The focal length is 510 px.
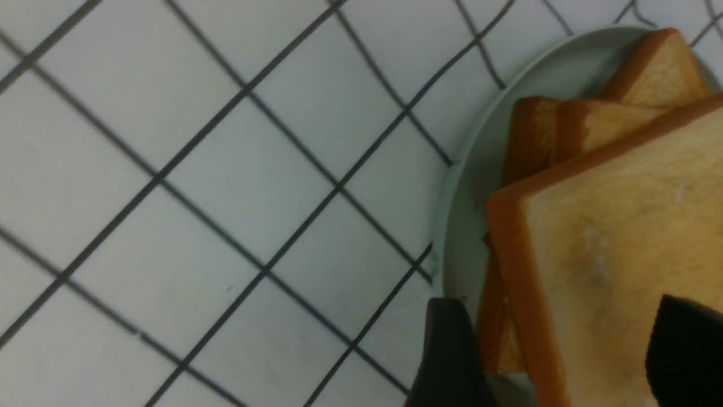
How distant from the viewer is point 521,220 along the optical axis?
15.0cm

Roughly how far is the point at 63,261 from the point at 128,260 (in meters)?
0.018

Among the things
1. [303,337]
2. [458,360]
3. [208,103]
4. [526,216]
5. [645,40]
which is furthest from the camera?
[645,40]

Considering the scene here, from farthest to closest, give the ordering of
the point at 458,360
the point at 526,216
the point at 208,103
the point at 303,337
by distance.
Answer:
the point at 303,337 > the point at 208,103 > the point at 526,216 > the point at 458,360

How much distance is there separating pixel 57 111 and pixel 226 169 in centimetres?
5.2

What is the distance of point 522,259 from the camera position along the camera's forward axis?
0.154 m

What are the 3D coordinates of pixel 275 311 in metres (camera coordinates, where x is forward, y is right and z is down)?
(0.187, -0.033, 0.037)

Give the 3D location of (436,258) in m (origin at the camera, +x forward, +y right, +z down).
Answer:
(0.205, 0.029, 0.019)

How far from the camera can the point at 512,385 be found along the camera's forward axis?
0.230 m

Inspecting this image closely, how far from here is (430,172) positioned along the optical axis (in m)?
0.210

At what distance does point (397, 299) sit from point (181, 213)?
9.1 cm

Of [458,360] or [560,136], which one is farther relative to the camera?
[560,136]

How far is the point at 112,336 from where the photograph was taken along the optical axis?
0.164 meters

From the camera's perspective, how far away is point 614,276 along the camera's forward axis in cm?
16.8

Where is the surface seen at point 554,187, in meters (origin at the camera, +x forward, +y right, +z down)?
(0.154, 0.057, -0.007)

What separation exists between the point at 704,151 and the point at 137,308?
0.657ft

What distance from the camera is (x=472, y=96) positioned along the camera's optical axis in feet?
0.704

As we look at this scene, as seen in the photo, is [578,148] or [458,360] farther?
[578,148]

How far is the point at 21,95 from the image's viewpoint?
0.148 metres

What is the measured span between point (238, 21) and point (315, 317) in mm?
109

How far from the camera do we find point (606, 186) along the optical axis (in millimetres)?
163

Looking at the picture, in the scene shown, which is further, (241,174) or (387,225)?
(387,225)

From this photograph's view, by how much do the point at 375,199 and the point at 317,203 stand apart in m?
0.025
